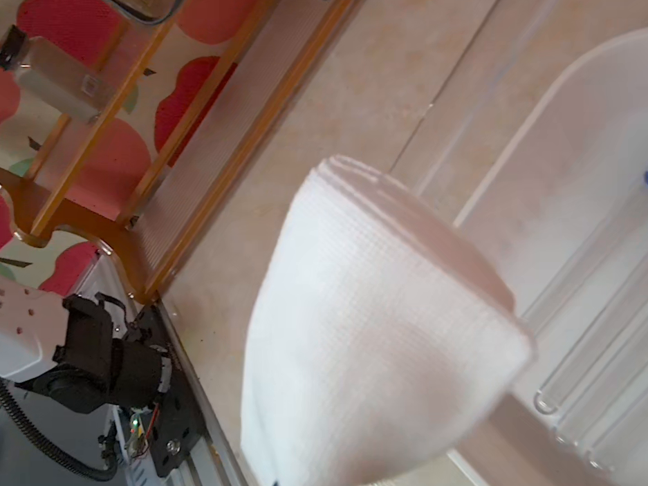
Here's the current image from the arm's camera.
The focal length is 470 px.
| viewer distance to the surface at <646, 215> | 29.1 centimeters |
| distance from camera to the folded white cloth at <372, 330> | 8.6 centimeters |
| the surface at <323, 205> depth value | 9.1 centimeters |
